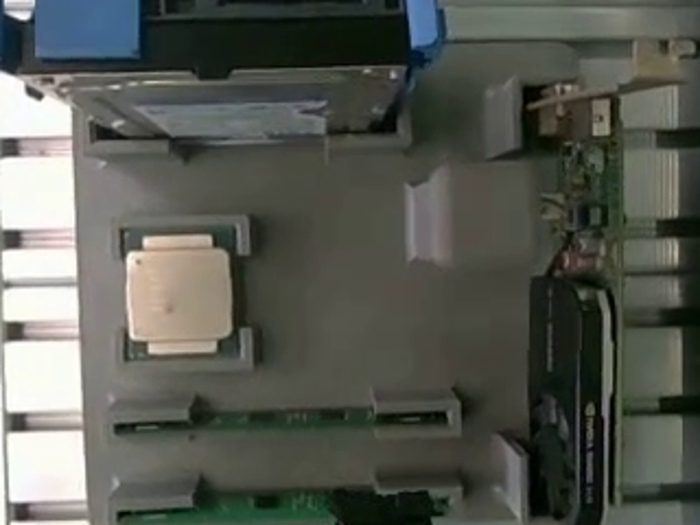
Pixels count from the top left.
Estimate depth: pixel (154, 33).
about 21.8 centimeters
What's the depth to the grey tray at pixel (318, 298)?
about 37.0 centimeters
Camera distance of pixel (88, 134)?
about 32.8 centimeters
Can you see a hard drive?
yes
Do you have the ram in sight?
yes
